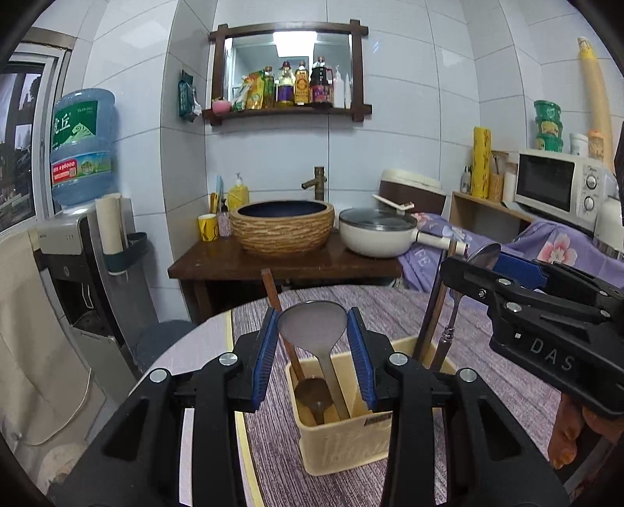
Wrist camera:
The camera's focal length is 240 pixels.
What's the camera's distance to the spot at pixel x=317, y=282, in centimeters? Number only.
82
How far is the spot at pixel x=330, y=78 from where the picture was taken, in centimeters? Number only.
83
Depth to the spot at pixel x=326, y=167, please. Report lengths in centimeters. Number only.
107
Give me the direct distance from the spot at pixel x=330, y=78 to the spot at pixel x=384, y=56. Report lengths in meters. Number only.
0.36
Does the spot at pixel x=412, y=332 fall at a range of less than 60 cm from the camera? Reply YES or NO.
YES
